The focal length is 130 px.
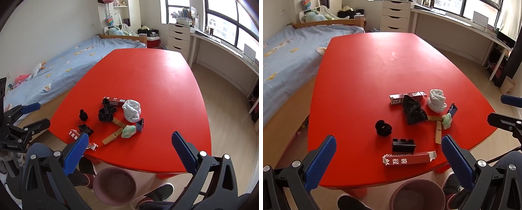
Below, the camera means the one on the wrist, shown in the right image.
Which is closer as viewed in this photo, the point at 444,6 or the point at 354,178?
the point at 354,178

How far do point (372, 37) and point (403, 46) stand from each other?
0.598 ft

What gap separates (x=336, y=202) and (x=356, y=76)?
0.629 meters

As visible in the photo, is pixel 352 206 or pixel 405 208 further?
pixel 405 208

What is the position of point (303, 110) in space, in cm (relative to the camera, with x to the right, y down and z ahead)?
(-48.7, 3.5, 57.3)

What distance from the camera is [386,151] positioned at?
8.56 inches

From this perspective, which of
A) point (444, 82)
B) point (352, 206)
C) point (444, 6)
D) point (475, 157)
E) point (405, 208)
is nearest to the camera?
point (444, 82)

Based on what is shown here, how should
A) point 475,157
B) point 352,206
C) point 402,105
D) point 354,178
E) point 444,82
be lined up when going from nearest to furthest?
point 354,178
point 402,105
point 444,82
point 352,206
point 475,157

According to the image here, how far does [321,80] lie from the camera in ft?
1.090

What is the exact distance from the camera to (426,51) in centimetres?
53.4

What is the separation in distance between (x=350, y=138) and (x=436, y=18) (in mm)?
2061

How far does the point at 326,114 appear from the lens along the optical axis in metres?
0.254

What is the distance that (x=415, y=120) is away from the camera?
25.1 cm

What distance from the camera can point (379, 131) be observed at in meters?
0.228

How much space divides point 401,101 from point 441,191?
38.4cm

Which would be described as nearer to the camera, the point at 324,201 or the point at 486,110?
the point at 486,110

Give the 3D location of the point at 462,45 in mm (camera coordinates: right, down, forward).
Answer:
(1167, -973, 1687)

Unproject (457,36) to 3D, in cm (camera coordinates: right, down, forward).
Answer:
(105.9, -108.4, 162.4)

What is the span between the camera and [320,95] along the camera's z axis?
0.292 m

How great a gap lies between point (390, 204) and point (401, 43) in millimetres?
691

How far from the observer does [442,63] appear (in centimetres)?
47.7

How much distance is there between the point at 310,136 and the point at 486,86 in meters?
1.821

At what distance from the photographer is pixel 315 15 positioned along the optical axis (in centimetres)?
98.0
